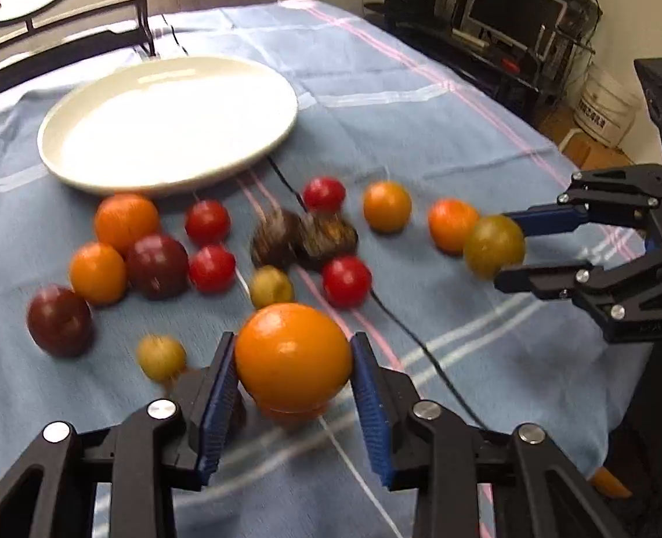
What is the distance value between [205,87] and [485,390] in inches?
15.85

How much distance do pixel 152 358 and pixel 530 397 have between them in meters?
0.224

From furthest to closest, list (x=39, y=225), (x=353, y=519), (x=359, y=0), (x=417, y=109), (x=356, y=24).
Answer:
(x=359, y=0) > (x=356, y=24) > (x=417, y=109) > (x=39, y=225) > (x=353, y=519)

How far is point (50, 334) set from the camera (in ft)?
0.478

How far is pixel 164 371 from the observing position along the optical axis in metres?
0.161

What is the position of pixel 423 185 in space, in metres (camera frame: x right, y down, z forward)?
(0.086, -0.075, 0.312)

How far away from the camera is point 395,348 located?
0.207 metres

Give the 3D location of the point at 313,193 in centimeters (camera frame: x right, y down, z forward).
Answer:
(-1.3, -5.4, 25.4)

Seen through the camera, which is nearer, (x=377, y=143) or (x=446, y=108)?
(x=377, y=143)

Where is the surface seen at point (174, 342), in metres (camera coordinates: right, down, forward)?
(-0.081, 0.039, 0.170)

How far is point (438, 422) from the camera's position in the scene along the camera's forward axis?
77 millimetres

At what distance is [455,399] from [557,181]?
32.0 cm

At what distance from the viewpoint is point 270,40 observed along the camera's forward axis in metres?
0.498

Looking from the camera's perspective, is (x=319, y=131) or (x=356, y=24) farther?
(x=356, y=24)

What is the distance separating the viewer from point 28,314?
0.144 metres

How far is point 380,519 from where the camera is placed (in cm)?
14.3

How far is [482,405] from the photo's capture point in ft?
0.615

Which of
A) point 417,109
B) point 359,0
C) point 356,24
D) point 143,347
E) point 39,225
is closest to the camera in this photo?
point 143,347

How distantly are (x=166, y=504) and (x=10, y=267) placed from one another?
24.9 centimetres

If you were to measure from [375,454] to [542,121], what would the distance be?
1.401m

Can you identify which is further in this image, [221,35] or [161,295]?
[221,35]

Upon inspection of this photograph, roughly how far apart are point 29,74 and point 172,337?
466 millimetres

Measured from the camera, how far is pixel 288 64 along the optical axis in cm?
44.2
